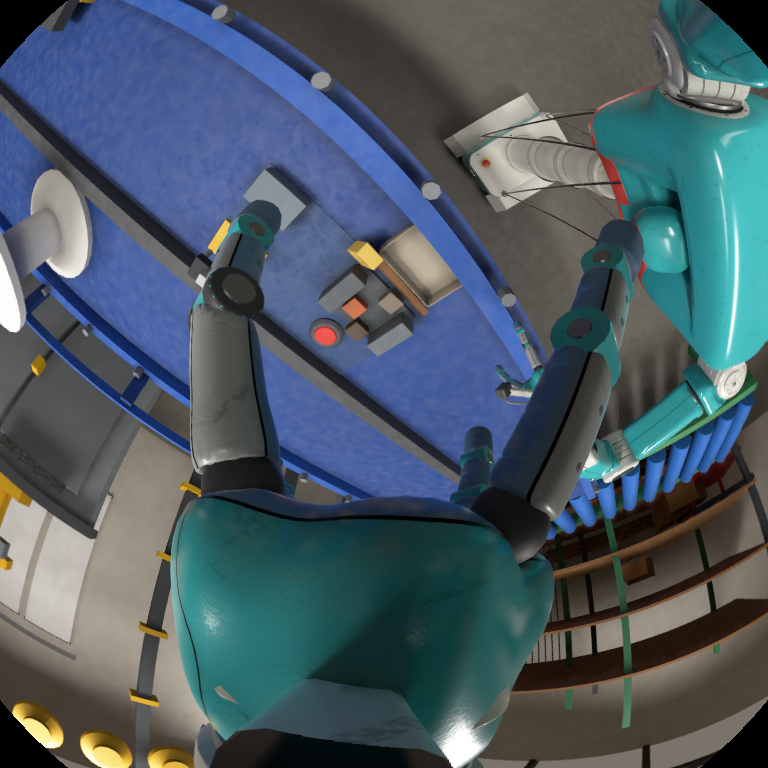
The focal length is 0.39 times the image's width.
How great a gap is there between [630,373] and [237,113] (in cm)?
298.6

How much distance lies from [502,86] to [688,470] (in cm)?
338.5

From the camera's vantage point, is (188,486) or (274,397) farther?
(188,486)

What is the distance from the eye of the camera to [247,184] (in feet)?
1.902

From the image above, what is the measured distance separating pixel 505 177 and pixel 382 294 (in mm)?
848

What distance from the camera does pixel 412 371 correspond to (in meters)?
1.008

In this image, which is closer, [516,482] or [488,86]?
[516,482]

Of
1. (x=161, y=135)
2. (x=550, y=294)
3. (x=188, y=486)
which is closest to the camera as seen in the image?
(x=161, y=135)

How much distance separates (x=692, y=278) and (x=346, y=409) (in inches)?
44.53

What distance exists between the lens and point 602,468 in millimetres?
399

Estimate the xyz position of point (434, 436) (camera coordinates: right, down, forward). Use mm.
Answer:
(219, 228, 1274)

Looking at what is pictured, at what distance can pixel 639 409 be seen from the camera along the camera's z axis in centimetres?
231.3

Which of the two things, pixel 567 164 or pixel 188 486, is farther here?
pixel 188 486

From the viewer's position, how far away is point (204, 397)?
4.7 centimetres

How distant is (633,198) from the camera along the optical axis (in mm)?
315

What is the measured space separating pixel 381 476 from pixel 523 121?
186.9 centimetres

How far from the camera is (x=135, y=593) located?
6.854 ft

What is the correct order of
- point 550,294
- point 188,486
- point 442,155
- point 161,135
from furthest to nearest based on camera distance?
point 188,486 > point 550,294 > point 442,155 > point 161,135

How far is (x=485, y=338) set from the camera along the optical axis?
2.911 ft

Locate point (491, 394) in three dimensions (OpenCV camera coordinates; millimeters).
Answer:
(399, 39, 1064)

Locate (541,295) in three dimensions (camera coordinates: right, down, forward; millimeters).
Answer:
(977, -549, 1629)

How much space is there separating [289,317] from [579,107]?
1713 mm

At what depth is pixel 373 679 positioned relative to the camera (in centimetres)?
2.1
